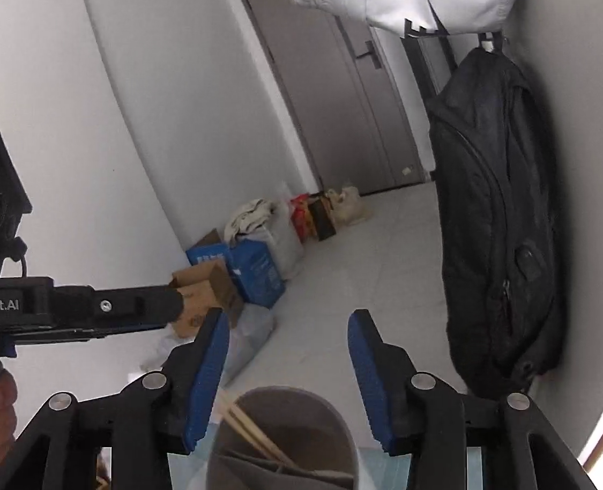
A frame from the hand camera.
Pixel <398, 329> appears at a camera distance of 103.8 cm.
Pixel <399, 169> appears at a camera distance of 230.2 cm.
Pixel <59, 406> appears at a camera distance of 6.5 cm.
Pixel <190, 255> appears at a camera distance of 140.5 cm.
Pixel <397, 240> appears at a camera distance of 161.2 cm.
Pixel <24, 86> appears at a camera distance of 76.5 cm.
